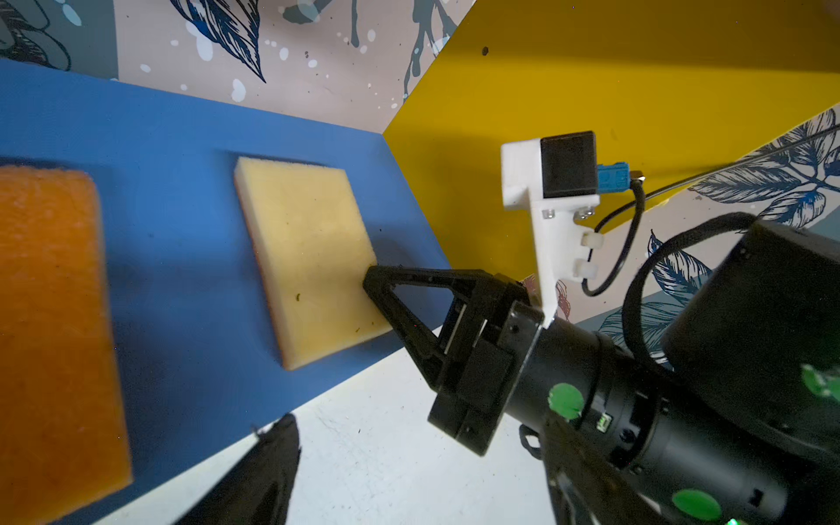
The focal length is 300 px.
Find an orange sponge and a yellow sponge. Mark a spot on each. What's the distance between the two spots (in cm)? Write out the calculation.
Orange sponge: pixel (68, 376), depth ≈ 9.6 cm
Yellow sponge: pixel (313, 248), depth ≈ 17.8 cm
Difference in the image plane ≈ 6.5 cm
Depth difference = 17.8 - 9.6 = 8.2 cm
Distance = √(difference in the image plane² + depth difference²) = √(6.5² + 8.2²) = 10.5 cm
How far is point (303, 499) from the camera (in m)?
0.252
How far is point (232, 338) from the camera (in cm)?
14.7
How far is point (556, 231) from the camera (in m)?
0.148
